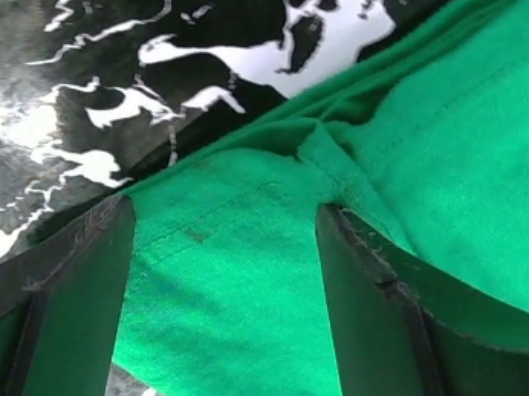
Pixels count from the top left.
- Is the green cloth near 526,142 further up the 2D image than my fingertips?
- Yes.
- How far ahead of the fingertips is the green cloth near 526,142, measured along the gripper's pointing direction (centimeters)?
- 1.4 cm from the fingertips.
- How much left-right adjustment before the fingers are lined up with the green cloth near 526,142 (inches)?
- Probably 3.0 in to the right.
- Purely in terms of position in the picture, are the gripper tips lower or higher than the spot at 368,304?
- In the picture, the gripper tips appear higher than the spot at 368,304.
